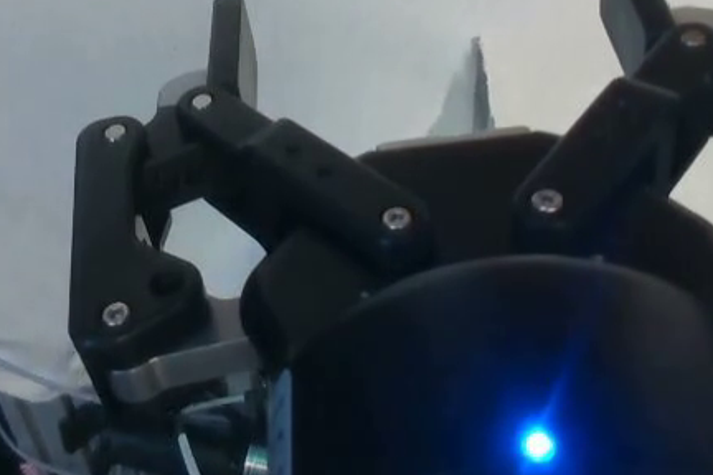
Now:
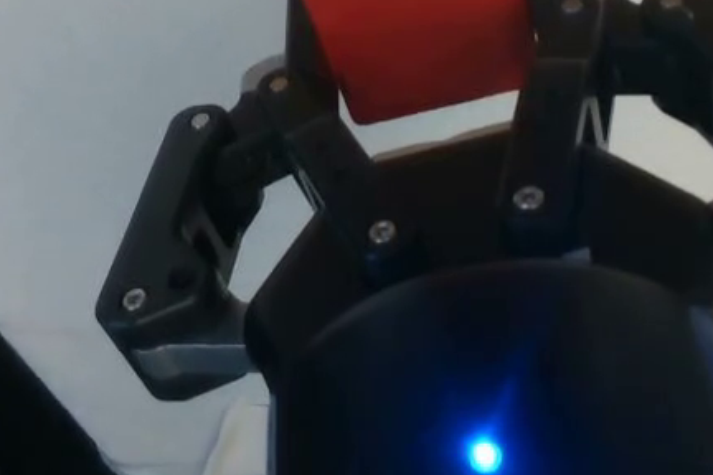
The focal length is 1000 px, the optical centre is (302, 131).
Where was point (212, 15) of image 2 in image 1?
out of view
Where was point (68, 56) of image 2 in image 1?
out of view
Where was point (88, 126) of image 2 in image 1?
out of view
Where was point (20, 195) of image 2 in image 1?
out of view
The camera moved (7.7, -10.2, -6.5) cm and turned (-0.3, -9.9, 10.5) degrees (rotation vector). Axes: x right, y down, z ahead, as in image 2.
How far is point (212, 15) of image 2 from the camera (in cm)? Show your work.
Match in image 1: out of view, so can't triangulate
Depth ≈ 53.1 cm
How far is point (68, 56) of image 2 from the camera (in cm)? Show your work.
Match in image 1: out of view, so can't triangulate
Depth ≈ 55.9 cm
